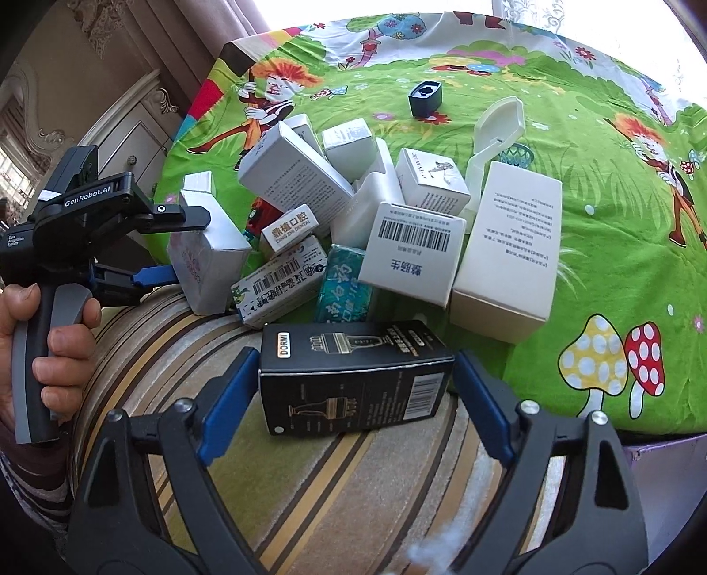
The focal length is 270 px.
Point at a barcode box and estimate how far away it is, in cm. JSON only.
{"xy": [411, 252], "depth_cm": 11.4}
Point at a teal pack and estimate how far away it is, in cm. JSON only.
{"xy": [345, 283], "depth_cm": 15.0}
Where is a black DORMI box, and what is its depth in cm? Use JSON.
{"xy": [354, 381], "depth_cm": 10.1}
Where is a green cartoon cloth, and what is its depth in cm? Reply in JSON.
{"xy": [575, 146], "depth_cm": 19.9}
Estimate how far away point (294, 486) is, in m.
0.088
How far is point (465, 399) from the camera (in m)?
0.094
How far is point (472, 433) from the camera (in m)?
0.110
